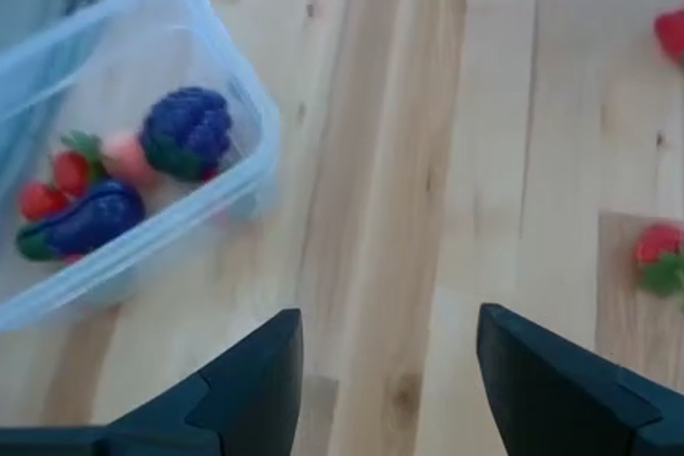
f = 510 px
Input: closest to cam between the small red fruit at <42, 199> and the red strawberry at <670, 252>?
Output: The red strawberry.
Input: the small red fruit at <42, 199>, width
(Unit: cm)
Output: About 2.4 centimeters.
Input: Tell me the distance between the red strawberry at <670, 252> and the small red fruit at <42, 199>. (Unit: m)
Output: About 0.337 meters.
